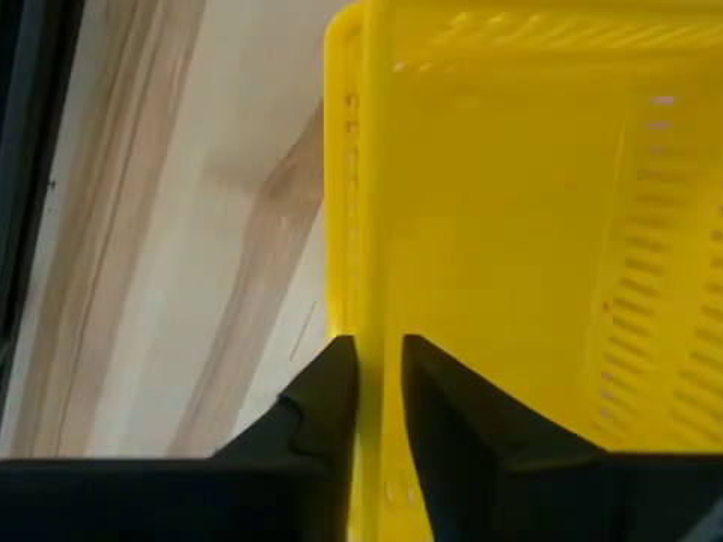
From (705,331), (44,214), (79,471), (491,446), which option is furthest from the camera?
(44,214)

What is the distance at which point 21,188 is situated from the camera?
0.526 ft

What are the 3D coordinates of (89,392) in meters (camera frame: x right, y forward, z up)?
(-0.112, 0.195, -0.050)

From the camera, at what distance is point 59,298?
0.182 m

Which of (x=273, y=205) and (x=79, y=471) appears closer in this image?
(x=79, y=471)

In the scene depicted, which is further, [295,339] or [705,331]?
[295,339]

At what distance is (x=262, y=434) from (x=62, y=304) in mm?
158

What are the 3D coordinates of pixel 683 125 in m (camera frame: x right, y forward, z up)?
(0.096, 0.149, 0.043)

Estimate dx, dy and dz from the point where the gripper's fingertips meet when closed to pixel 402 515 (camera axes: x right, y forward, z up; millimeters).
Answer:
(8, 40, -55)

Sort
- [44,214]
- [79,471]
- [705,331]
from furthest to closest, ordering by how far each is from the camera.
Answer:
[44,214] > [705,331] > [79,471]

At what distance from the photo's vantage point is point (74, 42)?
0.154m

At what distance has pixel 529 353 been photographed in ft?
0.594

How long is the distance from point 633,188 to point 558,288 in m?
0.040

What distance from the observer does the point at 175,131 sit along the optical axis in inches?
6.51

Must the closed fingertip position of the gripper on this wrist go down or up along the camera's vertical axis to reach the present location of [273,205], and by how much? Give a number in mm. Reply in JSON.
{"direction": "up", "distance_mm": 44}

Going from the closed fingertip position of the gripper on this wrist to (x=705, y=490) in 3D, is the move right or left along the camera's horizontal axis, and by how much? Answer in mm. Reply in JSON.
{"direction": "right", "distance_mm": 20}

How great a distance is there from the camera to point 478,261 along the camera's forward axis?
169 mm

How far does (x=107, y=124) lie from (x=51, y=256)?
55 millimetres

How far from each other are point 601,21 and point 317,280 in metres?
0.118

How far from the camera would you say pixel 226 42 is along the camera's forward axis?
0.517ft

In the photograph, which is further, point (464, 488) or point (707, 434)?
point (707, 434)

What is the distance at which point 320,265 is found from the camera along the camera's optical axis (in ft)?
0.598

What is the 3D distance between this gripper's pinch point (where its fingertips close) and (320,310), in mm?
81

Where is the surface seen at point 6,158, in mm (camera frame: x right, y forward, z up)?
(-117, 154, 37)

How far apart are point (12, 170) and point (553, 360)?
20.0cm

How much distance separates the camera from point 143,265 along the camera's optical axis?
7.07 inches

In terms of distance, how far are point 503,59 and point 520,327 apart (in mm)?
90
